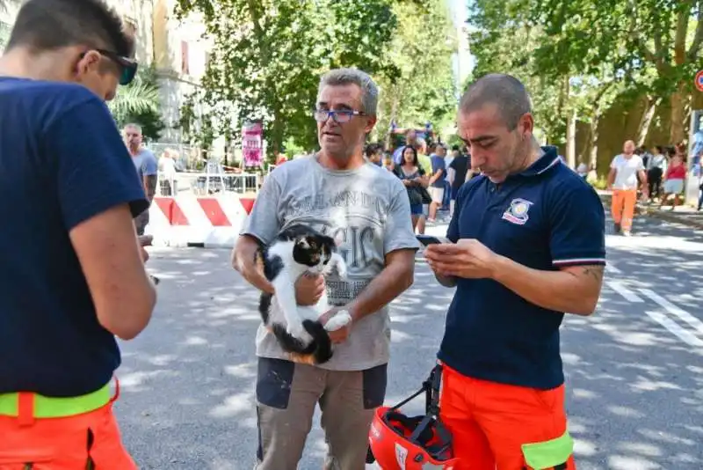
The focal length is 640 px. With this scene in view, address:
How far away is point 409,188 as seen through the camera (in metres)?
9.79

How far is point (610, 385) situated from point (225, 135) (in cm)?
1862

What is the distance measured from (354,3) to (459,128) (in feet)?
55.1

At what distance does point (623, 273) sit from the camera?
8883 millimetres

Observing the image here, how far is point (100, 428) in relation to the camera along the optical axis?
1554 mm

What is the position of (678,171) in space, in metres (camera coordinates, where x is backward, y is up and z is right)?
(-18.72, 1.86, 9.57)

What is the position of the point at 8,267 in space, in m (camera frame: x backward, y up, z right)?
(-1.38, -0.07, -0.74)

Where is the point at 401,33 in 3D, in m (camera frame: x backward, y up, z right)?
(-31.30, 9.82, 2.43)

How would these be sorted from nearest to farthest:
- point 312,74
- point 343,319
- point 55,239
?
point 55,239 → point 343,319 → point 312,74

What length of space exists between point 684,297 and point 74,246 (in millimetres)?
7559

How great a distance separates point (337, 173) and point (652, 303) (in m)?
5.88

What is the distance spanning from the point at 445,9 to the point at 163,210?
116 ft

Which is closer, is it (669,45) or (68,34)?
(68,34)

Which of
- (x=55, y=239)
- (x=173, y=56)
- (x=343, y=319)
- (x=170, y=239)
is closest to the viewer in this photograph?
(x=55, y=239)

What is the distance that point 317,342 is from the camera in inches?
87.0

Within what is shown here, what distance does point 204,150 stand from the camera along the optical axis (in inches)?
1017

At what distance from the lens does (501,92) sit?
6.96 feet

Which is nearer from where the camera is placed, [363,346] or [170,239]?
[363,346]

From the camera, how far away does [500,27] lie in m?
35.2

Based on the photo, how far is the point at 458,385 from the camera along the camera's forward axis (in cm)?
231

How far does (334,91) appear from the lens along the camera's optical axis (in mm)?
2420

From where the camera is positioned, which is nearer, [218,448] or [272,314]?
[272,314]

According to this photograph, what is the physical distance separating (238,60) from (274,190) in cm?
1791
